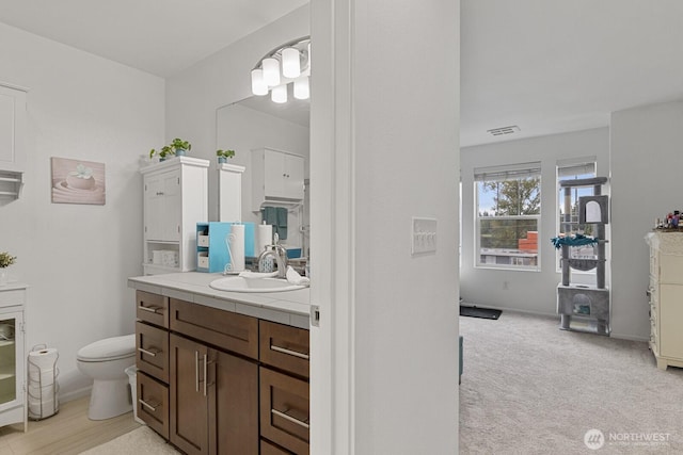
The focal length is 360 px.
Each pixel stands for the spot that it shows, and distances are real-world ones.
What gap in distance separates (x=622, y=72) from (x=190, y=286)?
144 inches

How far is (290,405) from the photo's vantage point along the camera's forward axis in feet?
4.25

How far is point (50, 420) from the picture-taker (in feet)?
7.80

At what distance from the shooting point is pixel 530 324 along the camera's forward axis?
4.55 meters

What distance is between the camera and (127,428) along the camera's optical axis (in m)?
2.24

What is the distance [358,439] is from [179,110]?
3.10m

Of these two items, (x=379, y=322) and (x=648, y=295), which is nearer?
(x=379, y=322)

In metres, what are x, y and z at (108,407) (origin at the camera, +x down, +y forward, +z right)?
(1.18, 2.37, -1.52)

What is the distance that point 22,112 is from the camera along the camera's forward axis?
7.66 ft

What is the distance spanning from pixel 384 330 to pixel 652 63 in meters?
3.31

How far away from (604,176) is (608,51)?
96.7 inches

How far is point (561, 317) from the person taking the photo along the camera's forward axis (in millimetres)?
4652

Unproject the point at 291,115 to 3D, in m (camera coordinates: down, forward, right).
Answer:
(-0.72, 2.34, -0.32)

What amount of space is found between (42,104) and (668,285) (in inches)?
201

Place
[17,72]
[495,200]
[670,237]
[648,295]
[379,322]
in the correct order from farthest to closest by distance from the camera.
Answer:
[495,200] → [648,295] → [670,237] → [17,72] → [379,322]

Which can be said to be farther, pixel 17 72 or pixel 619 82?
pixel 619 82

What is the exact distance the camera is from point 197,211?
2729mm

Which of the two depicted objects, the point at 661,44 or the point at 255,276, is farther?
the point at 661,44

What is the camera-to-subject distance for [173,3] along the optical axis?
2.25m

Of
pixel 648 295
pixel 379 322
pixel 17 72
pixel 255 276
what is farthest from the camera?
pixel 648 295

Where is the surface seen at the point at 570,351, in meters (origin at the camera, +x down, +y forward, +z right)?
(1.22, 3.57, 2.25)

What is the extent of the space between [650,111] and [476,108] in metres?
1.78

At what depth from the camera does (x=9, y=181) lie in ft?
7.98
